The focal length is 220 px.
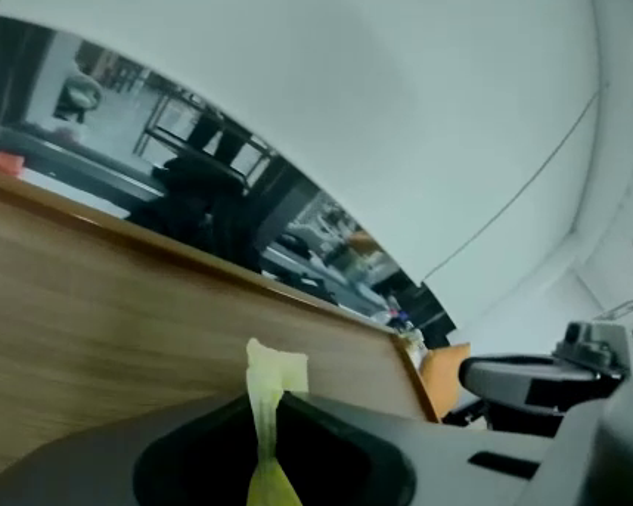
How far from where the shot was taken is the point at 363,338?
12.28 inches

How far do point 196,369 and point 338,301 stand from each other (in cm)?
105.9

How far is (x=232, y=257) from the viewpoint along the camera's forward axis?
556 millimetres

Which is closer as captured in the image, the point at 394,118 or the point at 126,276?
the point at 126,276

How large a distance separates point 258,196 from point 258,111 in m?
0.332

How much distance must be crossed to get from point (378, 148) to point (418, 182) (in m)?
0.210

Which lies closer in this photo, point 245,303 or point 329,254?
point 245,303

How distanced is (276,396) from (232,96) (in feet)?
1.630

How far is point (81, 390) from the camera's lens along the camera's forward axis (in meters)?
0.050

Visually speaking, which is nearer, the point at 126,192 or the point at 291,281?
the point at 126,192

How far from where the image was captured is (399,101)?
51.5cm

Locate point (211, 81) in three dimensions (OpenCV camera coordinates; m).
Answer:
(-0.178, -0.336, 0.346)

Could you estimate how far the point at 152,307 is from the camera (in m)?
0.105

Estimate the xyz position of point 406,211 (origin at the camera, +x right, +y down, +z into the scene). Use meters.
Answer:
(0.309, -0.143, 0.773)

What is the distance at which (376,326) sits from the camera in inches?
13.91

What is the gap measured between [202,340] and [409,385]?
0.353 meters

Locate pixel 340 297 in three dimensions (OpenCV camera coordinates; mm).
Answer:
(128, 230, 1172)

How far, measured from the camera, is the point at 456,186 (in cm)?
78.9

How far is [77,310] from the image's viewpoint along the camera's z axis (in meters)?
0.067

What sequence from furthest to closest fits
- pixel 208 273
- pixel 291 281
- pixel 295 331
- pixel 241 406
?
pixel 291 281 > pixel 295 331 > pixel 208 273 > pixel 241 406

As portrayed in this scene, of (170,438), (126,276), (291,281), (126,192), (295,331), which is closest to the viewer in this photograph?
(170,438)

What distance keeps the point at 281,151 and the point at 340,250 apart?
103.4 cm

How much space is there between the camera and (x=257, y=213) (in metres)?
0.686
